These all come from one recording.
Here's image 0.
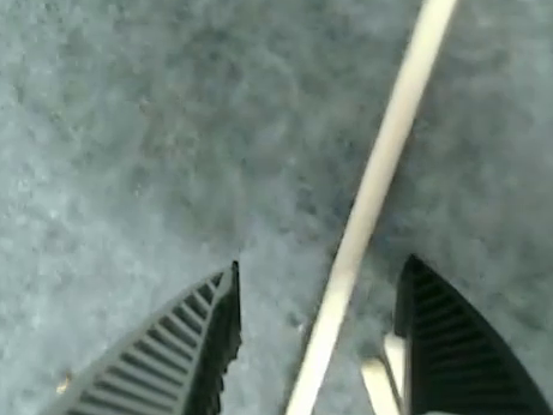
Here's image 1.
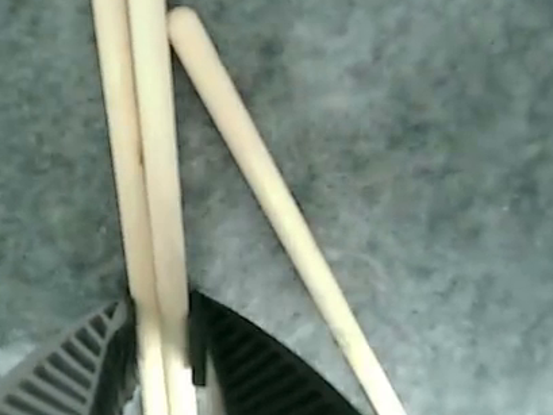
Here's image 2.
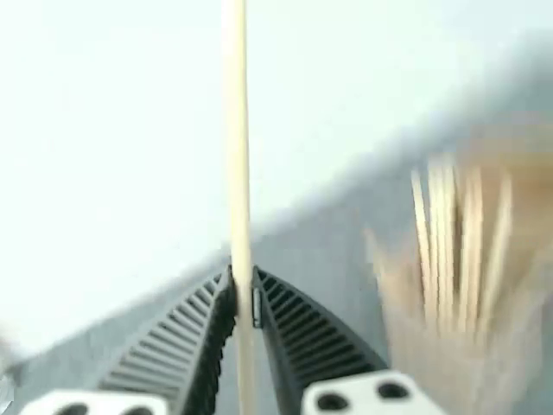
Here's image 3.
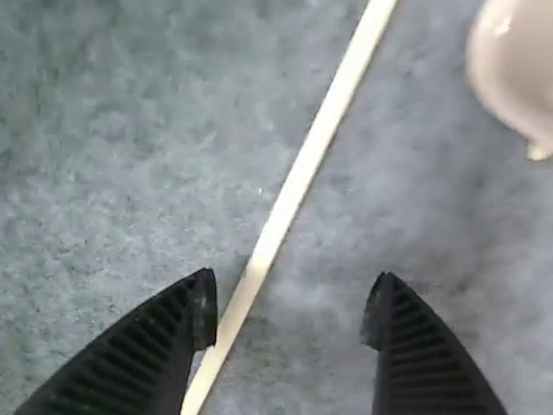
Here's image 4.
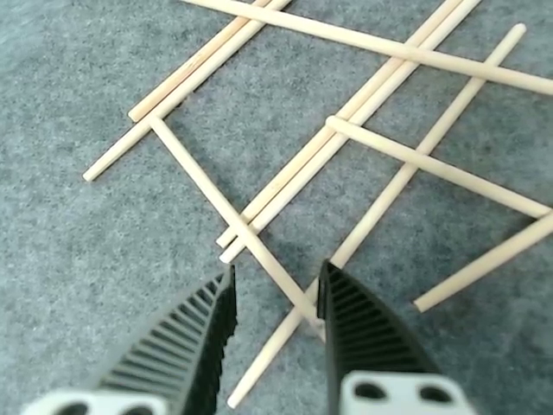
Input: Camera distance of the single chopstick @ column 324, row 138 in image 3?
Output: approximately 5.6 inches
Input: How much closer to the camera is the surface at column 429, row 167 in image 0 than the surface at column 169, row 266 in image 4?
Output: 1.1 inches
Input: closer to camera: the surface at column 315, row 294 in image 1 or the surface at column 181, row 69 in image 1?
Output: the surface at column 181, row 69 in image 1
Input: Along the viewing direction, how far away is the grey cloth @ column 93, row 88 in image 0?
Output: approximately 6.0 inches
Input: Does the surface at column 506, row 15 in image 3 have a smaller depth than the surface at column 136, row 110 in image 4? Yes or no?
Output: yes
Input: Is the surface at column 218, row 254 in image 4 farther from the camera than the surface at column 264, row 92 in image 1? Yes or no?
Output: yes
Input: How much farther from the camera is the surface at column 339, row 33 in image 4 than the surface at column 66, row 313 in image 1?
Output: 2.1 inches
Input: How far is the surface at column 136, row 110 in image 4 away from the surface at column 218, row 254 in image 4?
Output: approximately 3.1 inches
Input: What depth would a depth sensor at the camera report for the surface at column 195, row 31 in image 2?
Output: approximately 16.2 inches
